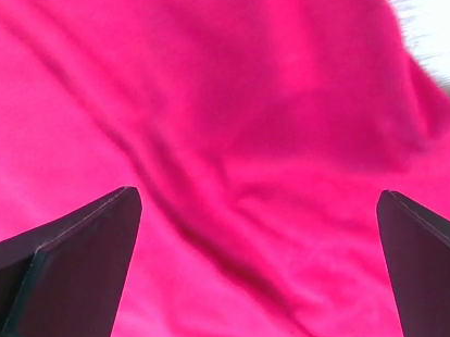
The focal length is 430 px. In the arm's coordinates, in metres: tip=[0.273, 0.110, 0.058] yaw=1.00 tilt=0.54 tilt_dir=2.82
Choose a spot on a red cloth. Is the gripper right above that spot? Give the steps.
Red cloth: at (192, 46)
Going straight down, the gripper lands at: (271, 155)
Offset right in the picture ≈ -0.033 m
Offset up in the picture ≈ 0.048 m
Picture right, in the arm's axes = (cos(yaw), sin(yaw)) = (cos(1.00), sin(1.00)) = (0.540, 0.841)
Picture up, in the arm's axes = (-sin(yaw), cos(yaw)) = (-0.841, 0.540)
Move = offset right * picture right + offset up * picture up = -0.033 * (0.540, 0.841) + 0.048 * (-0.841, 0.540) = (-0.058, -0.002) m
Goal = tip + move = (0.273, 0.110) + (-0.058, -0.002) = (0.215, 0.108) m
Distance to move = sqrt((-0.058)^2 + (-0.002)^2) = 0.058 m
Lined up (within 0.02 m)? 0.058 >= 0.02, so no
